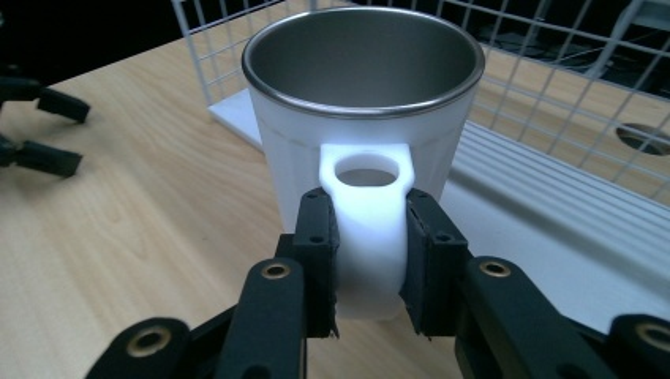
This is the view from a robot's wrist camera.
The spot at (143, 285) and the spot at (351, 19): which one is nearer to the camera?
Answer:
The spot at (351, 19)
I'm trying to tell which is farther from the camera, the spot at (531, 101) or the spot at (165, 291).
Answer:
The spot at (531, 101)
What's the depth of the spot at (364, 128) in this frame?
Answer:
About 3.9 in
